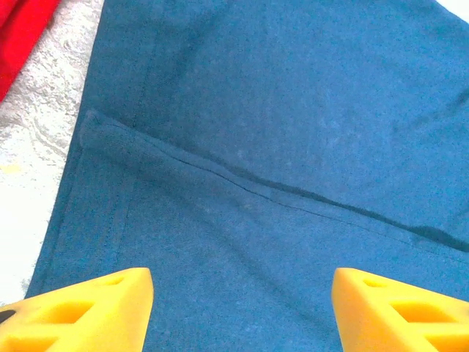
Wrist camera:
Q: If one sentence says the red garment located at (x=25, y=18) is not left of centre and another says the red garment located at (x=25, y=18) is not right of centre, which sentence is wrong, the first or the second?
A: The first.
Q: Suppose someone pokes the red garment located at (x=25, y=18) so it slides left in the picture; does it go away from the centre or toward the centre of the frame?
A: Away from the centre.
